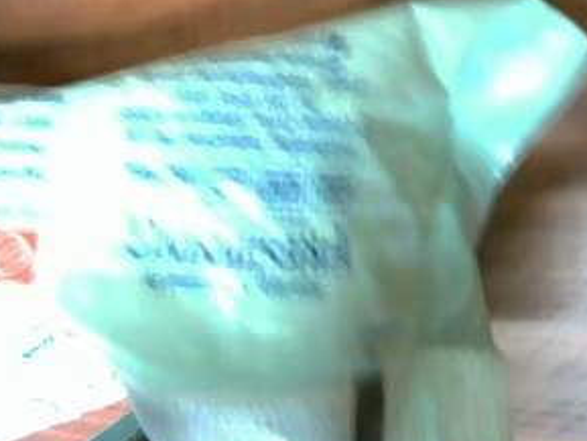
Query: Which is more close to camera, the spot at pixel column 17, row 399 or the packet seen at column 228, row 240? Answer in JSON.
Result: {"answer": "packet seen at column 228, row 240"}
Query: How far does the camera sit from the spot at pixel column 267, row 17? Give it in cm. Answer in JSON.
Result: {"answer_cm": 8.9}
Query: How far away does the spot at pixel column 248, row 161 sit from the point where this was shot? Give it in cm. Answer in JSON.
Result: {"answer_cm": 6.6}
